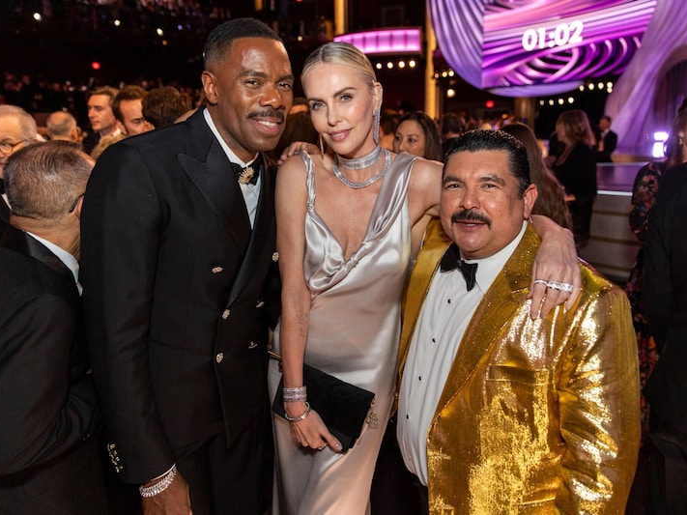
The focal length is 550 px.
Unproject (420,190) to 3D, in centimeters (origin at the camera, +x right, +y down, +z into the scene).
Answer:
(26, -22, 183)

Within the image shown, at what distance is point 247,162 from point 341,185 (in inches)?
12.9

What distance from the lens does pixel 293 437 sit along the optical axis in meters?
1.99

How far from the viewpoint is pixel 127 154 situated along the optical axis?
1.50 metres

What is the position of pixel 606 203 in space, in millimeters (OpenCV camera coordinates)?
(3029, -624, 6252)

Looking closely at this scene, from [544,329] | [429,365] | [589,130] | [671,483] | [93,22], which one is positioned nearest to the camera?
[544,329]

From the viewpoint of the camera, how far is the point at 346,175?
1872 millimetres

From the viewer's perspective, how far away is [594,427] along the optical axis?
4.38ft

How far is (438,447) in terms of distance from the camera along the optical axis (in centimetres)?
155

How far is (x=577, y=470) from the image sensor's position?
1.39 metres

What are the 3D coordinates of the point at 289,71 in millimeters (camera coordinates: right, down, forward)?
(-170, -587, 1718)

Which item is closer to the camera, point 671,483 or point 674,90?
point 671,483

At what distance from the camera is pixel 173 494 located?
1.60 metres

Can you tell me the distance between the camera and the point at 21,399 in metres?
1.36

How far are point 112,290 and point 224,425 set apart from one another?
625mm

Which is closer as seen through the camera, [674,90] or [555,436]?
[555,436]

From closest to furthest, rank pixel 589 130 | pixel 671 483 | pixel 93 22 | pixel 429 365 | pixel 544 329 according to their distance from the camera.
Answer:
pixel 544 329 < pixel 429 365 < pixel 671 483 < pixel 589 130 < pixel 93 22

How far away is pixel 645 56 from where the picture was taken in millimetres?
8516

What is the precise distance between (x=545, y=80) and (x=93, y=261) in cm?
1080

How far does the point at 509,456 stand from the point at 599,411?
0.88ft

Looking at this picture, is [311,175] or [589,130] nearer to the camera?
[311,175]

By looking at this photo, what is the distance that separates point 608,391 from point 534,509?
1.27 feet

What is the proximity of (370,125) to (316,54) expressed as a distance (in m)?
0.28
